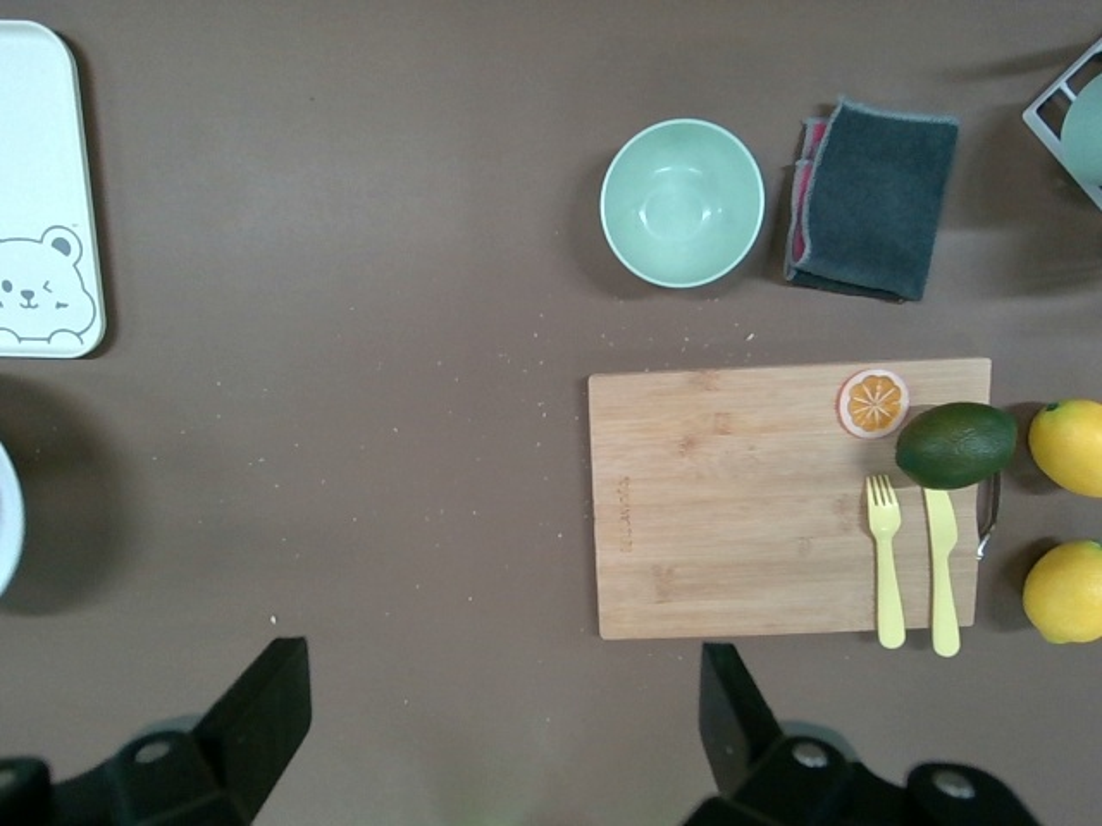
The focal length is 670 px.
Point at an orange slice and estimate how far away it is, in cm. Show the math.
Pixel: (873, 400)
Edges: (839, 403), (908, 403)
Size in the image = 908 - 839 = 69 px
True size ~ 5.6 cm
Distance from the camera = focal length * true size / size in the image = 670 * 5.6 / 69 = 54.4 cm
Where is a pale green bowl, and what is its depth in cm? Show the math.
Pixel: (682, 193)
Edges: (682, 119), (682, 286)
Size in the image = 286 - 119 = 167 px
True size ~ 11.9 cm
Distance from the camera = focal length * true size / size in the image = 670 * 11.9 / 167 = 47.7 cm
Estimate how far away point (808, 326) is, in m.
0.55
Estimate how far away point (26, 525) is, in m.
0.61
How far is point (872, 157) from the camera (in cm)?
51.1
